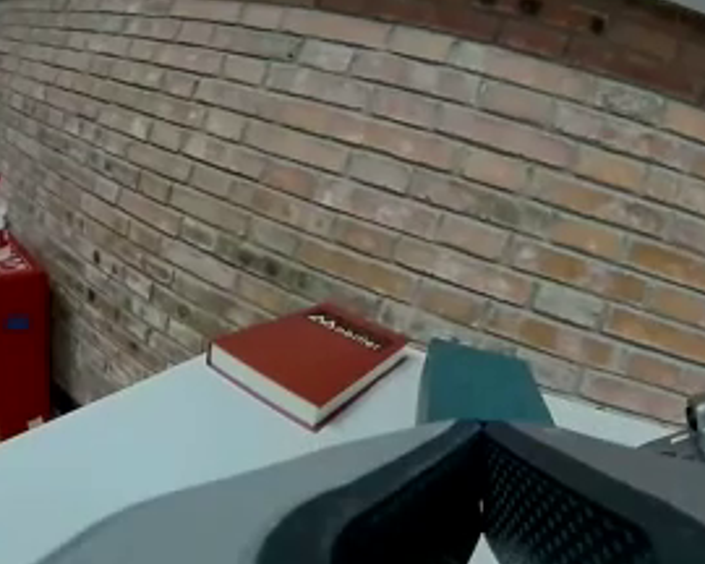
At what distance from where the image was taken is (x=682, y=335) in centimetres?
48.6

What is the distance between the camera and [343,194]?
69.4 centimetres

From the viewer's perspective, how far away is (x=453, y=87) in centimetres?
58.3

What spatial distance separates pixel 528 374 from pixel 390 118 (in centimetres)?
46.9

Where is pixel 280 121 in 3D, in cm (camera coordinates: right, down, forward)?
(-14.5, -29.9, 72.9)

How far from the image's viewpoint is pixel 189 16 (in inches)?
31.65

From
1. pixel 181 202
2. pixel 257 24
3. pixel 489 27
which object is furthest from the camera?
pixel 181 202

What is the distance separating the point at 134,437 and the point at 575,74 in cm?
73.1

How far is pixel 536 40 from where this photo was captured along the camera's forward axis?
511 millimetres

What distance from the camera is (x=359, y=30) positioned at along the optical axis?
63.7cm

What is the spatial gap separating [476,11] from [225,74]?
0.521 metres

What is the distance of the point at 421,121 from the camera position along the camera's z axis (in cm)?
61.5

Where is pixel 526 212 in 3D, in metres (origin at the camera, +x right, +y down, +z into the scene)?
(0.268, -0.107, 0.566)

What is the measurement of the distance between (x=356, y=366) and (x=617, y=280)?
0.416 meters

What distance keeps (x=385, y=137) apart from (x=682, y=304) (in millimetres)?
572

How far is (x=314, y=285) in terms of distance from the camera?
748mm

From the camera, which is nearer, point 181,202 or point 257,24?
point 257,24

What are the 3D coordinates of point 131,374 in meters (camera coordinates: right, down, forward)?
(-0.593, 0.249, 1.053)

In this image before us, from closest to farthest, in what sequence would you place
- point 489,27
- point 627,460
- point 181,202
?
1. point 627,460
2. point 489,27
3. point 181,202

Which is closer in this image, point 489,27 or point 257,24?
point 489,27

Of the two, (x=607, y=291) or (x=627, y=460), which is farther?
(x=607, y=291)

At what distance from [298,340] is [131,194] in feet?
2.202

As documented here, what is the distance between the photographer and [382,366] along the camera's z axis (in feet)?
1.777
